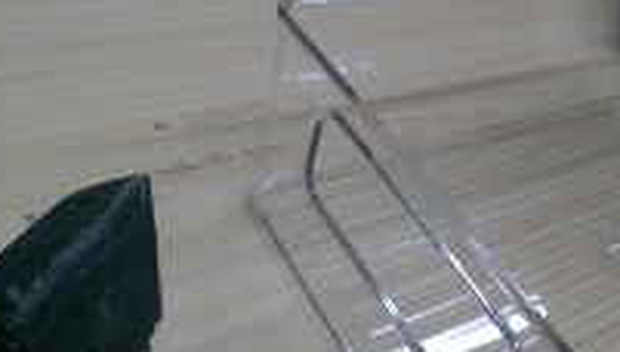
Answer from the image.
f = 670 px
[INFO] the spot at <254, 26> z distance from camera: 32.5 cm
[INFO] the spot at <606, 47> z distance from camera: 37.9 cm
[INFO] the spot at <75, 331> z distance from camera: 7.4 cm
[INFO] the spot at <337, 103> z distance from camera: 17.3 cm
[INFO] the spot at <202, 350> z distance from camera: 19.6 cm
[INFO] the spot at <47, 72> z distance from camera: 27.2 cm
